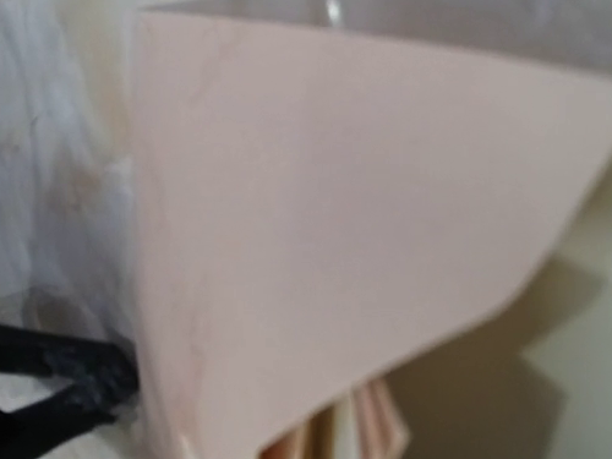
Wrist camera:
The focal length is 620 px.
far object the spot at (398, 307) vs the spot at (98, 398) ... the spot at (98, 398)
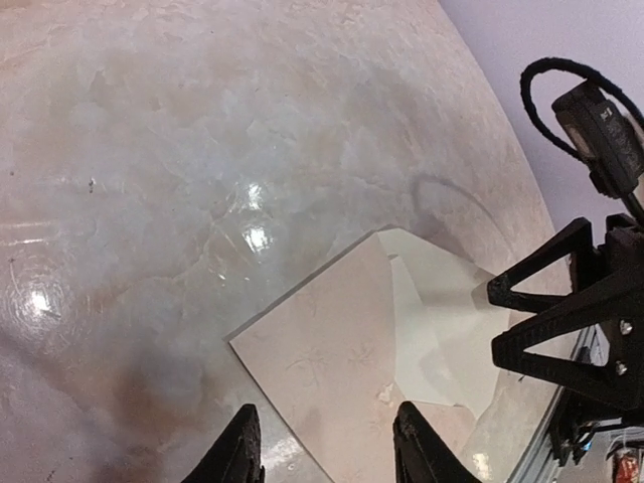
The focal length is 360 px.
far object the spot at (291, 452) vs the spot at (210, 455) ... the spot at (291, 452)
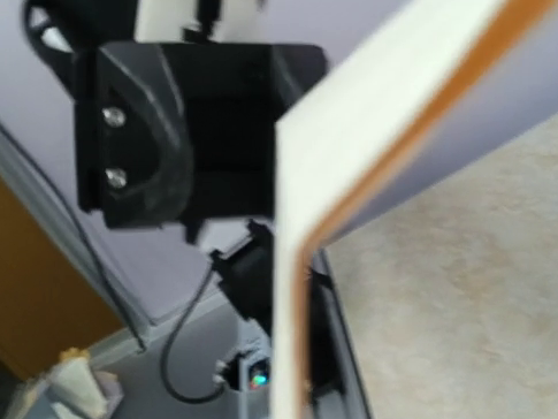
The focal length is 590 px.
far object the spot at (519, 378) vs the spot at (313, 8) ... the spot at (313, 8)
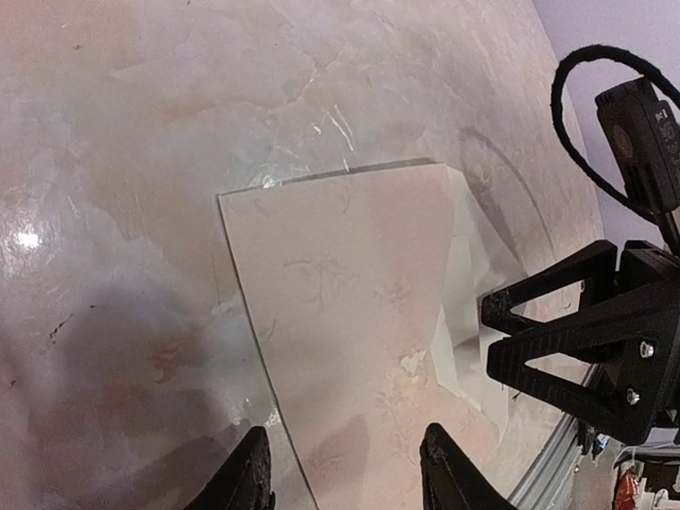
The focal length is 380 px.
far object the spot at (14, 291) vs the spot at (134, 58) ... the spot at (134, 58)
